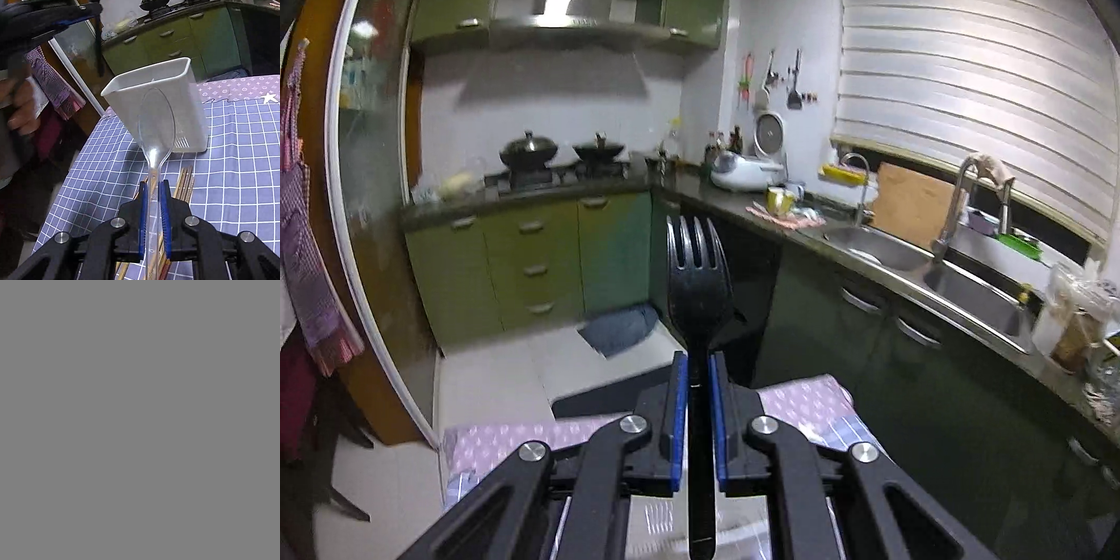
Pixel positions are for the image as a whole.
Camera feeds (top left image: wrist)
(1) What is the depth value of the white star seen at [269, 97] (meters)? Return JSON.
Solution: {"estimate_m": 0.311}
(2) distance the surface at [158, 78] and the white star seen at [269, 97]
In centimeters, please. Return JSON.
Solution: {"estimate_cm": 25.4}
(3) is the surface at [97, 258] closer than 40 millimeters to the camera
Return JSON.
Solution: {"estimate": false}
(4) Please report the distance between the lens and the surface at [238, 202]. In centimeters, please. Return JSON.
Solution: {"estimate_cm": 21.6}
